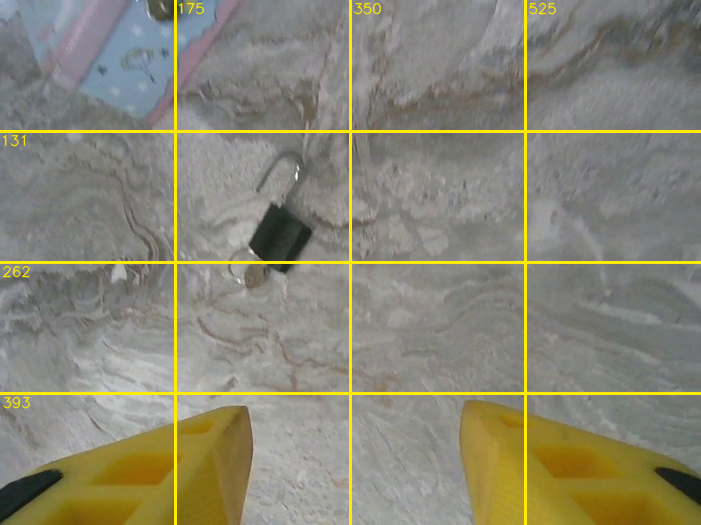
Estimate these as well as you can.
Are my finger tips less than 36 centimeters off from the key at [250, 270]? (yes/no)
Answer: yes
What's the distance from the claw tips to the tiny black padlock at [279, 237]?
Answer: roughly 14.9 centimeters
